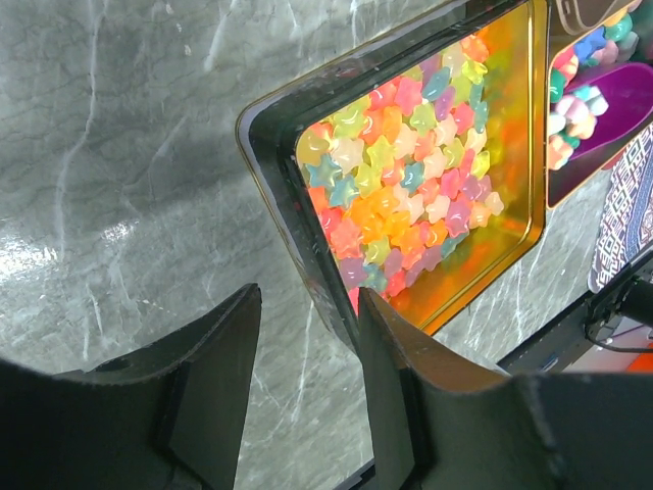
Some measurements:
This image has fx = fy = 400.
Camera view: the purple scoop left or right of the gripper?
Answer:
right
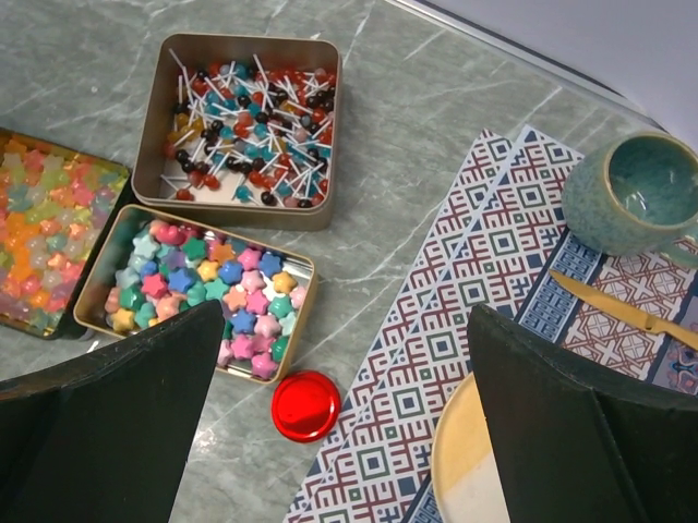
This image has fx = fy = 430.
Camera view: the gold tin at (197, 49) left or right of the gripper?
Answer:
left
